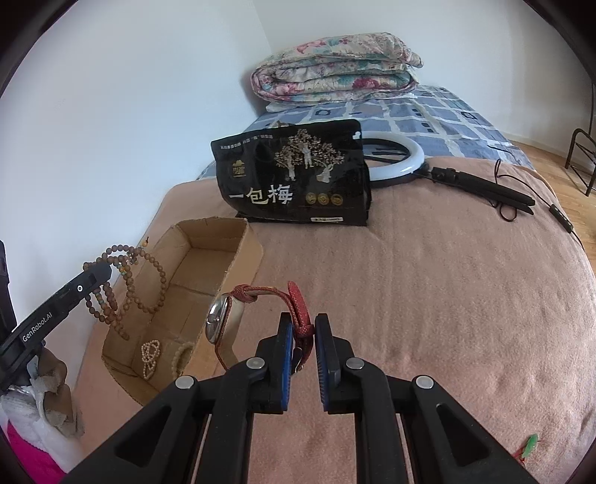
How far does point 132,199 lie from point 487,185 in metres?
0.755

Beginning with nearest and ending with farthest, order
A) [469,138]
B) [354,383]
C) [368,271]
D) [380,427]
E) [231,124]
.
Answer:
[380,427] < [354,383] < [368,271] < [469,138] < [231,124]

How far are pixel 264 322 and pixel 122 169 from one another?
0.504m

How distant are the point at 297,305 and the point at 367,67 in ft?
3.324

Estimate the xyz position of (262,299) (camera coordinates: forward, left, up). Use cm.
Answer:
(28.6, 4.6, -5.2)

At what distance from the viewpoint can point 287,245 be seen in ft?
1.092

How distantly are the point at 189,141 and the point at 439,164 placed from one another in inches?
27.37

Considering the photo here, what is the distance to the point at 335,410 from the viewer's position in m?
0.061

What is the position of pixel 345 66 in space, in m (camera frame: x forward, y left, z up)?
(0.688, -0.191, 0.794)

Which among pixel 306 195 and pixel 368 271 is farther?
pixel 306 195

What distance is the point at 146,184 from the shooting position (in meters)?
0.483

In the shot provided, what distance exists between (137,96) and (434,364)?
80.1cm

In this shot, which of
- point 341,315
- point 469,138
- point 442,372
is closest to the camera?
point 442,372

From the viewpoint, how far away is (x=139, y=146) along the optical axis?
1.422 feet

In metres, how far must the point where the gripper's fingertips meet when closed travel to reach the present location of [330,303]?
0.134

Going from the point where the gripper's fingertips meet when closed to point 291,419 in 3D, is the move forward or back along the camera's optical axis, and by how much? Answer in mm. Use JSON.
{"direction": "forward", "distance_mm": 56}

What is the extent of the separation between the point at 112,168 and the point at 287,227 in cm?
45.2

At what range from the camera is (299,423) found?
0.181 meters

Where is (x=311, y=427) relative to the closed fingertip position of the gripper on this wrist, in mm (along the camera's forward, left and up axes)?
(46, -11, -126)

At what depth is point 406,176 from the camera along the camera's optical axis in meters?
0.347

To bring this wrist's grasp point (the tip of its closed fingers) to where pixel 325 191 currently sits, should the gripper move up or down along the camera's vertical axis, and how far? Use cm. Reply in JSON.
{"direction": "up", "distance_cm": 12.7}

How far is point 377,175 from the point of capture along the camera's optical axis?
341 millimetres

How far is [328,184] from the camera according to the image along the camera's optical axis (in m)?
0.291

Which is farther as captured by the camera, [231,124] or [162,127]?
[231,124]

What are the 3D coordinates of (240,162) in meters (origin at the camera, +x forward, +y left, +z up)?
(0.322, 0.089, 0.146)

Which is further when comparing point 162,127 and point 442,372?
point 162,127

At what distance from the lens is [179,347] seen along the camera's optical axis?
25.8 centimetres
